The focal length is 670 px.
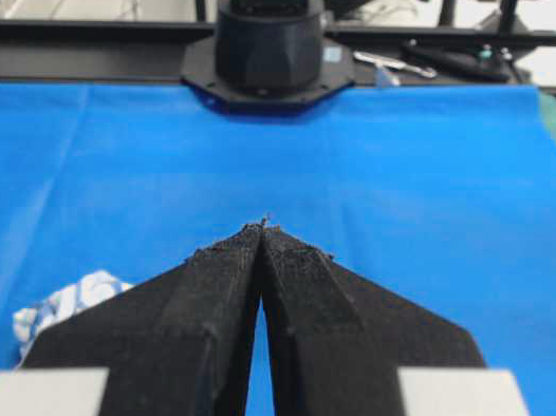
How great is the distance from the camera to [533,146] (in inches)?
27.75

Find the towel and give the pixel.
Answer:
(60,303)

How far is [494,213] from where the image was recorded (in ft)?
1.975

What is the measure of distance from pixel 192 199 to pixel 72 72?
333 millimetres

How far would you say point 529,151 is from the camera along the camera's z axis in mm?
694

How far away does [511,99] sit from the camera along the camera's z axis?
77.6 centimetres

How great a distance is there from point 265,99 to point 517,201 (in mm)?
285

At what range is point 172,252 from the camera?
0.541 m

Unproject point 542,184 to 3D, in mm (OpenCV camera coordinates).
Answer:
(249, -22, 643)

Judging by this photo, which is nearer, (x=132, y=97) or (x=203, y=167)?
(x=203, y=167)

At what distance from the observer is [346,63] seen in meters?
0.829

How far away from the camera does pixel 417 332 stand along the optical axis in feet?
0.237

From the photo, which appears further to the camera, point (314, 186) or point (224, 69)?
point (224, 69)

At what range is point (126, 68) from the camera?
0.848m

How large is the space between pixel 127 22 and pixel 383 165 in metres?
0.468

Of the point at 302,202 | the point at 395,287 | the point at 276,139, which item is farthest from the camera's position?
the point at 276,139

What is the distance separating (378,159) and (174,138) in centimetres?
20.9

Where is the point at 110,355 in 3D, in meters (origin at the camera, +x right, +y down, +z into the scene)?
(-0.017, 0.015, 0.066)
